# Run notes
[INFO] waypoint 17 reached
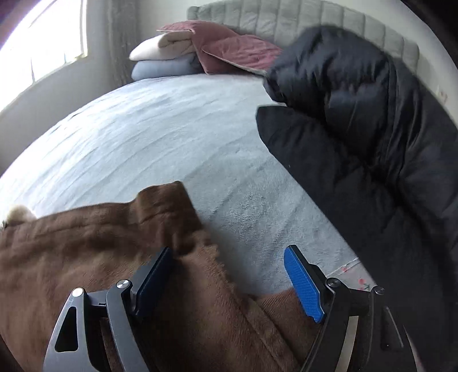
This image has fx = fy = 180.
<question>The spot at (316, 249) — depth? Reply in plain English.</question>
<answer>Relative to the camera, the spot at (316, 249) sits at a depth of 5.1 inches.</answer>
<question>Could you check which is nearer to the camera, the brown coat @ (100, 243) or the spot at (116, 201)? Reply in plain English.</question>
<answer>Of the two, the brown coat @ (100, 243) and the spot at (116, 201), the one nearest the camera is the brown coat @ (100, 243).</answer>
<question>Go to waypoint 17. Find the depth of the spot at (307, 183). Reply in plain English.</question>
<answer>The picture puts the spot at (307, 183) at a depth of 6.5 inches.</answer>
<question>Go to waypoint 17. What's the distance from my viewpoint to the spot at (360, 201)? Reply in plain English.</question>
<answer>The spot at (360, 201) has a depth from the camera of 5.0 inches.</answer>
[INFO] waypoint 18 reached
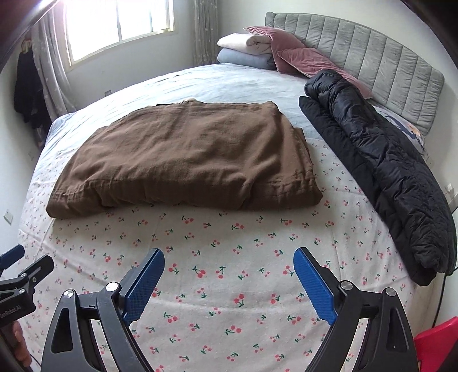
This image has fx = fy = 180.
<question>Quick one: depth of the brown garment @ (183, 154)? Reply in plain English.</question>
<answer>The camera sees the brown garment @ (183, 154) at a depth of 10.6 inches.</answer>
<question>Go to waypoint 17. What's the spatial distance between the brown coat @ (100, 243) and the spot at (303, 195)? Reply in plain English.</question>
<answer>The real-world distance between the brown coat @ (100, 243) and the spot at (303, 195) is approximately 7.5 inches.</answer>
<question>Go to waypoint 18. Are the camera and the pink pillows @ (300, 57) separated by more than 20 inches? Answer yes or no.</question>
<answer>Yes.</answer>
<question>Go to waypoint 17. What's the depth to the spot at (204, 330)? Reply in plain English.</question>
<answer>From the lens, the spot at (204, 330) is about 2.9 inches away.</answer>
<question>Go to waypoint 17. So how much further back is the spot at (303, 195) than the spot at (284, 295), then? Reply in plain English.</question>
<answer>The difference in camera distance, the spot at (303, 195) minus the spot at (284, 295), is 2.8 inches.</answer>
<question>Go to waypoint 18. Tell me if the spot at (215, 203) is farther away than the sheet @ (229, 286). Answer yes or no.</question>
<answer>Yes.</answer>
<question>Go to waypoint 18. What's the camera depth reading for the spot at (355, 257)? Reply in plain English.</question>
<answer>The spot at (355, 257) lies at roughly 8.1 inches from the camera.</answer>
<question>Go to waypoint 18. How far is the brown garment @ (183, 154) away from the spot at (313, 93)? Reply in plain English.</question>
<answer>From the brown garment @ (183, 154) to the spot at (313, 93) it is 18.2 inches.</answer>
